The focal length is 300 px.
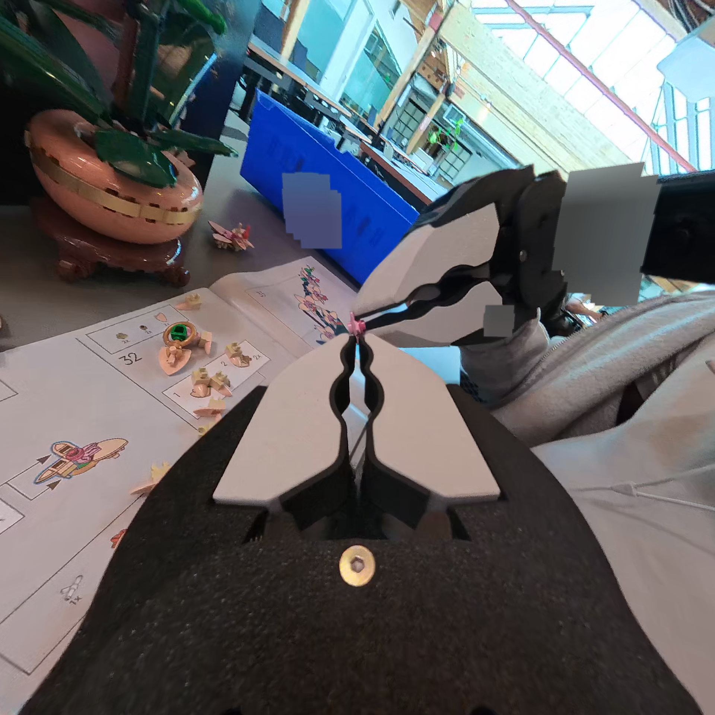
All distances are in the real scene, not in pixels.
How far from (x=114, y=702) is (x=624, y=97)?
22.836ft

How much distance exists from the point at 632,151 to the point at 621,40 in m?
1.50

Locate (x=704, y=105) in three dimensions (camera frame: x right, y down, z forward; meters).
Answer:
(4.361, -3.172, 3.771)

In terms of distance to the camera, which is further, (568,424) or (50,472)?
(568,424)

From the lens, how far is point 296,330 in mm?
272

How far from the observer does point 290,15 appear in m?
3.36

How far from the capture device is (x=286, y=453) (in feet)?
0.24

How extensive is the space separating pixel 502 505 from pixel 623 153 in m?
7.00

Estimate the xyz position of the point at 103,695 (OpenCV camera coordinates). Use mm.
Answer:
(-32, 43, 38)

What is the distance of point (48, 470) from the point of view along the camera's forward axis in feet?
0.39

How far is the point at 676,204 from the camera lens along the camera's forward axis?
0.13m

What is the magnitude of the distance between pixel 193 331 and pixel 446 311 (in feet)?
0.50

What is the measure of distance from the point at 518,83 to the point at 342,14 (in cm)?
289.1

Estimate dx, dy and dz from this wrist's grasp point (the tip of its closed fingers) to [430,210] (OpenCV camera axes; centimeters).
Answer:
(4.2, -7.7, 3.1)

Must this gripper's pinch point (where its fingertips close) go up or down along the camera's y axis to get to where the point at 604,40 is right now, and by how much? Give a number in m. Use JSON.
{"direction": "up", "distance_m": 4.171}

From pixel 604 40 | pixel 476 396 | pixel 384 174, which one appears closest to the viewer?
pixel 476 396

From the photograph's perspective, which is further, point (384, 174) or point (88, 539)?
point (384, 174)

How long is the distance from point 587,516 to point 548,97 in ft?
22.30

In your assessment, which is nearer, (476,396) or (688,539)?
(688,539)

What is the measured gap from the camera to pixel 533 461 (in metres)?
0.07

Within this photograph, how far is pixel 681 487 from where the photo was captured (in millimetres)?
173

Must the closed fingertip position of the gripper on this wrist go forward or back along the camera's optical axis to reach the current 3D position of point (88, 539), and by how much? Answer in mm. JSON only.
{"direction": "back", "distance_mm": 31}

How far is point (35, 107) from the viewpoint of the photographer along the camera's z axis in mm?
170

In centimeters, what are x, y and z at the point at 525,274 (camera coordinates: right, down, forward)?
(9.6, -4.7, 17.1)

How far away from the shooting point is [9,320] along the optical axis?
147mm

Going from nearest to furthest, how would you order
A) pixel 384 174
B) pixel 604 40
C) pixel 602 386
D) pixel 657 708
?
pixel 657 708 < pixel 602 386 < pixel 384 174 < pixel 604 40

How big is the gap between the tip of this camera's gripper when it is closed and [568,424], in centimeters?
24.1
